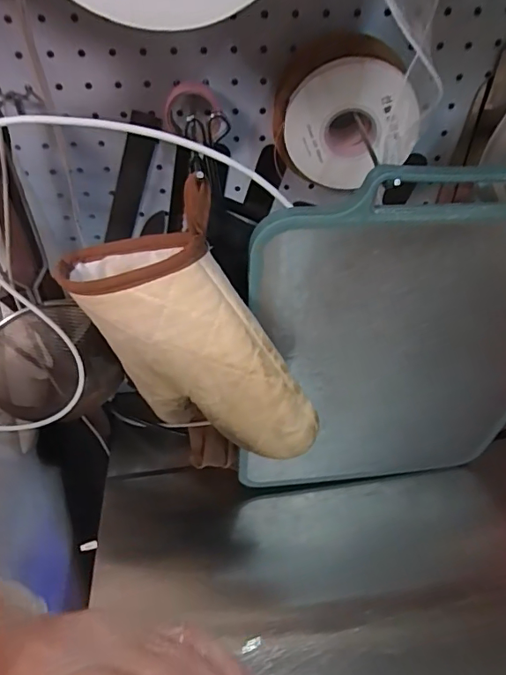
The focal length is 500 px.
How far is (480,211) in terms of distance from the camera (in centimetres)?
33.4

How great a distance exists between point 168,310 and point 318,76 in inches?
7.99

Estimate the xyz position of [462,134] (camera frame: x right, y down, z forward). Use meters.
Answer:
(0.202, -0.196, 0.480)

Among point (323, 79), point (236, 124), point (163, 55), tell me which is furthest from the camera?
point (236, 124)

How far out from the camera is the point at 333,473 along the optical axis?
57.2cm

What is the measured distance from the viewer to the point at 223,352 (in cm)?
34.2

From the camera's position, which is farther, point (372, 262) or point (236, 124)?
point (236, 124)

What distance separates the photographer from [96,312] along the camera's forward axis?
13.72 inches

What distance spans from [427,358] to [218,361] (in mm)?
198

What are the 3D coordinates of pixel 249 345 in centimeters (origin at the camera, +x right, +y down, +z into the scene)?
(-0.3, 0.6, 34.3)

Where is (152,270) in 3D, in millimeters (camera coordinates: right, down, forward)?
(-64, -42, 314)

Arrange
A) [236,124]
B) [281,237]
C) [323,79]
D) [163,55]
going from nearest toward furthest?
[281,237], [323,79], [163,55], [236,124]

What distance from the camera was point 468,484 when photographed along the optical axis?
0.608 meters

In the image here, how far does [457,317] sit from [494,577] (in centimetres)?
42.0

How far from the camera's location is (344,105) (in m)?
0.371

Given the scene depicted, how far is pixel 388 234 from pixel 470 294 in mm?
104

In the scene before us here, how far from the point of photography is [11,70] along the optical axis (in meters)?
0.416

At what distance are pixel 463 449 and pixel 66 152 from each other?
52.1 centimetres

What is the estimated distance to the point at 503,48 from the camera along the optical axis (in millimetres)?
426

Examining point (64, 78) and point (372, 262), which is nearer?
point (372, 262)

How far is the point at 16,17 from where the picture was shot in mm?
386

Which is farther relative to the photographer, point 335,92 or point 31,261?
point 31,261

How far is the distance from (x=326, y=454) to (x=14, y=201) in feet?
1.244
